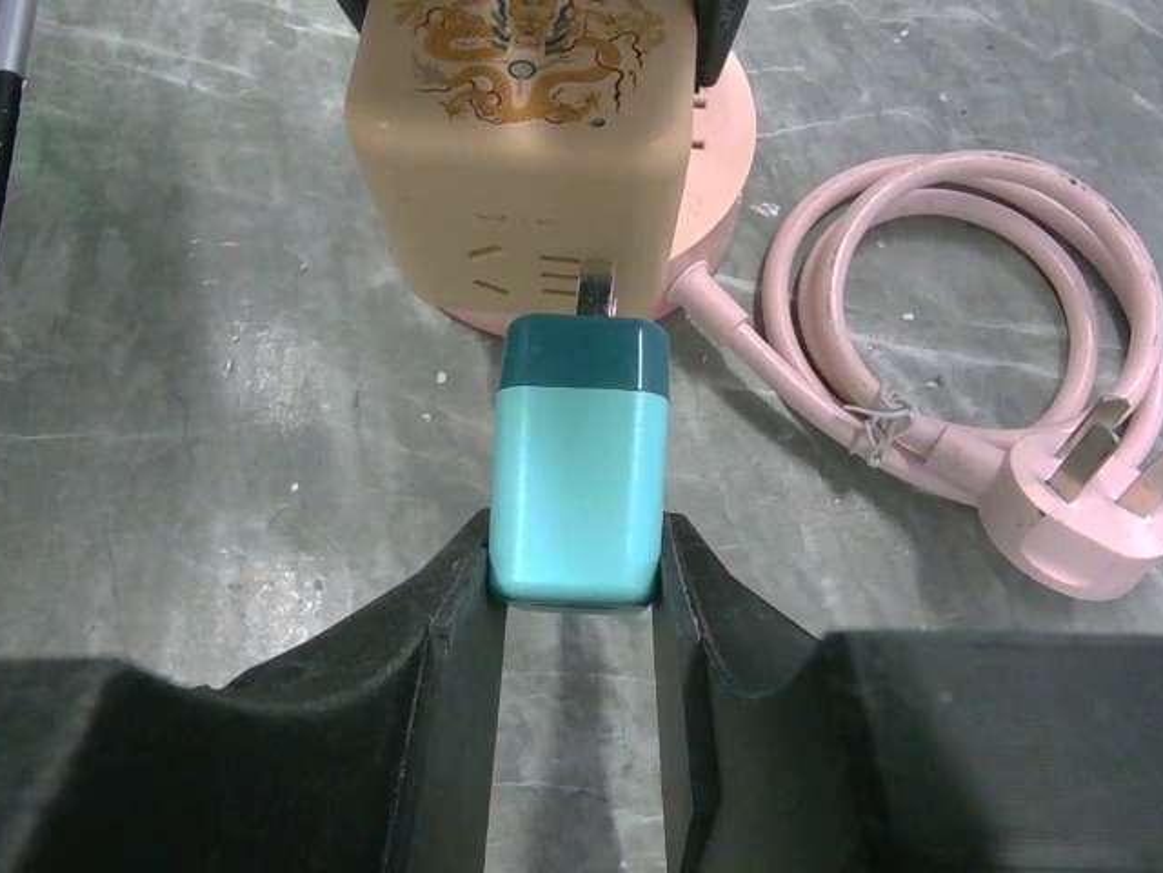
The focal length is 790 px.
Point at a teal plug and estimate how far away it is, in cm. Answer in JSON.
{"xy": [578, 490], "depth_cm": 11.7}
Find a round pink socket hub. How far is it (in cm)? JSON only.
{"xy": [724, 153], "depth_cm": 19.9}
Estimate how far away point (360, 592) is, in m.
0.184
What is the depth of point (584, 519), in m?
0.116
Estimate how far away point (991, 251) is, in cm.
22.3
